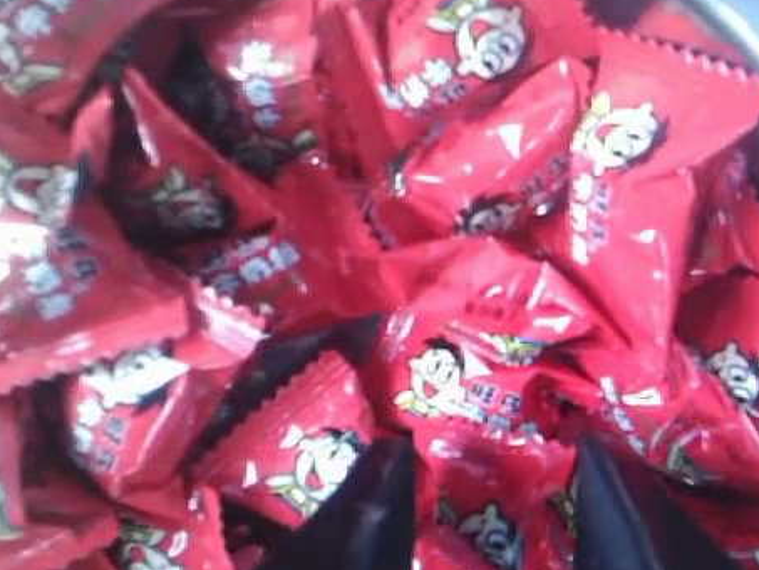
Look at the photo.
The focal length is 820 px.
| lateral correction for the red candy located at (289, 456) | left: 3.5 cm |
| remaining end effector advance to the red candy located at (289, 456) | 1.6 cm |
